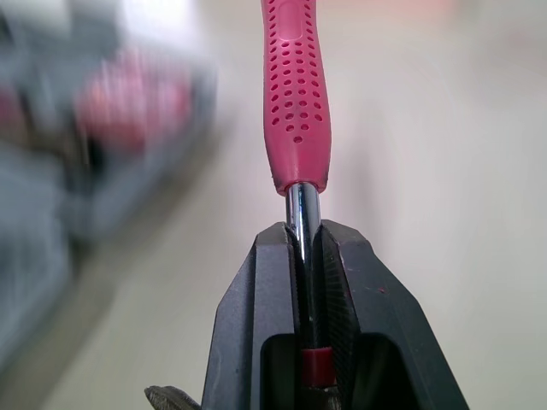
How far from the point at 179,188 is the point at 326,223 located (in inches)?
3.77

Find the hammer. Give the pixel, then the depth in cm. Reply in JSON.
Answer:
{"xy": [295, 95], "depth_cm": 11.1}

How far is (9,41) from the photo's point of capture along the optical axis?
0.642ft

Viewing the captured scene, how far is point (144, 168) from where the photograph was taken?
0.155m

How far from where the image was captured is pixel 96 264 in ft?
0.452

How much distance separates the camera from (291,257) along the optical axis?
73 millimetres

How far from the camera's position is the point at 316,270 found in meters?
0.085

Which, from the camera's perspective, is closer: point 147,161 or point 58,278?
point 58,278

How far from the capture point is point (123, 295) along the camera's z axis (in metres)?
0.133

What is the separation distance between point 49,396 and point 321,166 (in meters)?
0.120

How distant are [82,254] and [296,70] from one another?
0.373ft

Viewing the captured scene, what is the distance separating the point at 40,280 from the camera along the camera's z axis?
12.3cm

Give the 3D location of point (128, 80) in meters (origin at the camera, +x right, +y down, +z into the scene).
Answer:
(-0.081, -0.066, 0.177)

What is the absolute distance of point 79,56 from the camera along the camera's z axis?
0.197 metres

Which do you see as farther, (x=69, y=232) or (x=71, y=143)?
(x=71, y=143)

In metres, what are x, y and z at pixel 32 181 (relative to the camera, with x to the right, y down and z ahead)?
(-0.109, -0.010, 0.144)

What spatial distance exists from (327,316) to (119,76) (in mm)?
170

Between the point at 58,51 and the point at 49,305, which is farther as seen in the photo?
the point at 58,51
